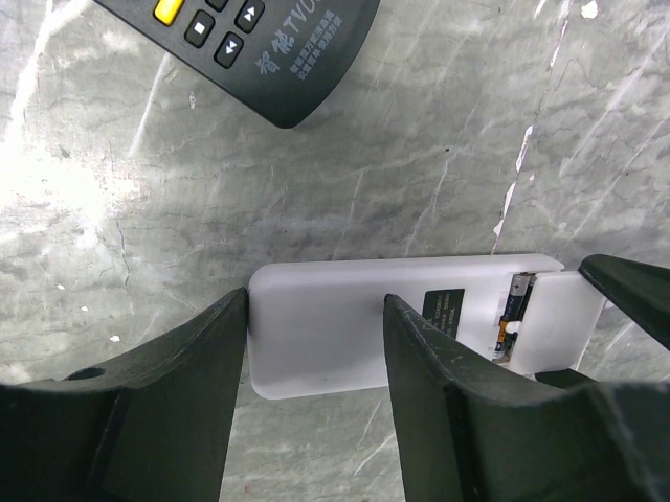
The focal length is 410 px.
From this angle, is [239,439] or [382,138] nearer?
[382,138]

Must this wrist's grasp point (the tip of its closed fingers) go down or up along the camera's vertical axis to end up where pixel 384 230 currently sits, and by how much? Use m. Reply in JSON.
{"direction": "up", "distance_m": 0.027}

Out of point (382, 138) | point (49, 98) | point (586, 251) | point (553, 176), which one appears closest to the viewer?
point (49, 98)

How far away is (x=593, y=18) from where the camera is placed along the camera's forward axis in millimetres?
147

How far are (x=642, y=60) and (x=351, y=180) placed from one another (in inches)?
4.95

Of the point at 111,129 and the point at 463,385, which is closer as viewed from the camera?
the point at 463,385

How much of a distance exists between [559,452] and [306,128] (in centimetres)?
11.8

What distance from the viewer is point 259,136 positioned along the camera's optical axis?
134mm

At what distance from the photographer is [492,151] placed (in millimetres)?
159

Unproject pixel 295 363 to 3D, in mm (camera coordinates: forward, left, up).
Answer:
(152, 14, -41)

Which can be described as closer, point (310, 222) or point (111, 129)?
point (111, 129)

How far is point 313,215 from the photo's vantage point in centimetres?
15.0

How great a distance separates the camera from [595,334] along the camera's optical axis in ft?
0.720

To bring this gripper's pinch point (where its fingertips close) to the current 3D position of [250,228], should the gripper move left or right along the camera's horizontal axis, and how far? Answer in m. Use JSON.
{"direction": "left", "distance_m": 0.024}

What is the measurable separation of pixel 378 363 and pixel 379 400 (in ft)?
0.146

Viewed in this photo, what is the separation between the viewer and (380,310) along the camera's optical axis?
0.152 metres

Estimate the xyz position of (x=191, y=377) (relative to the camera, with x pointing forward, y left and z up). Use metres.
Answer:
(0.088, 0.031, -0.027)

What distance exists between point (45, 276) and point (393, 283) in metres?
0.118

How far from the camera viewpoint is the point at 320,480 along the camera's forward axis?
209 millimetres

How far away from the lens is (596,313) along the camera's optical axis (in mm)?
160

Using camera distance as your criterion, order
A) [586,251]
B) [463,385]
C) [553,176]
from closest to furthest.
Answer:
[463,385]
[553,176]
[586,251]

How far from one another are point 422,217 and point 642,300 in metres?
0.076

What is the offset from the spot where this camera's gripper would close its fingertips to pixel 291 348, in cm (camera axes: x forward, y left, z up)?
(0.0, 0.9, -1.7)

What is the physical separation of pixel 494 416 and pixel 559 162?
6.00 inches

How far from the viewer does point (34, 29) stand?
0.108 m

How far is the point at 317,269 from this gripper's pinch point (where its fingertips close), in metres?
0.012

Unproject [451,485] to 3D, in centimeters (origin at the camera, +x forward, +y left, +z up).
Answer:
(7.0, -2.0, -4.0)
